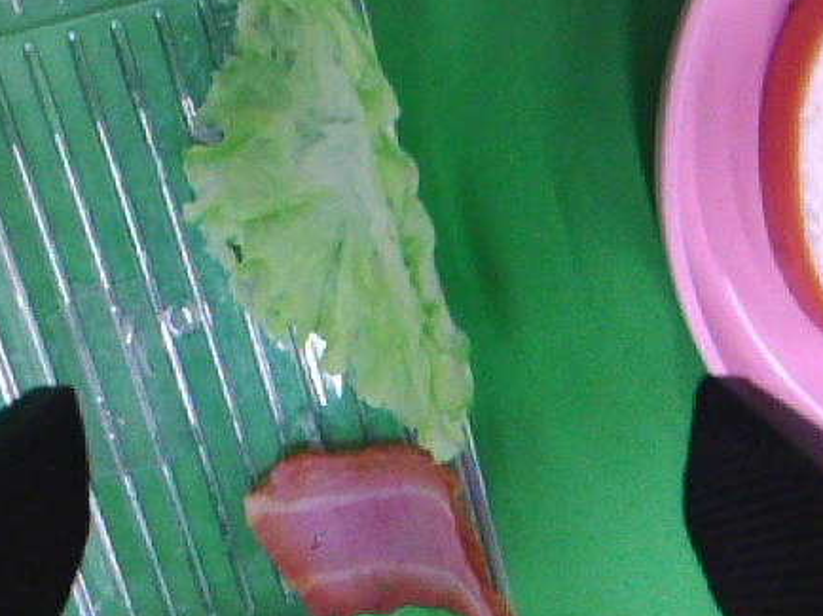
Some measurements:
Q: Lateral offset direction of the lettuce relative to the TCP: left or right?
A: Left
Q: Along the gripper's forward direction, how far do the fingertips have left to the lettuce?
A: 4.4 inches
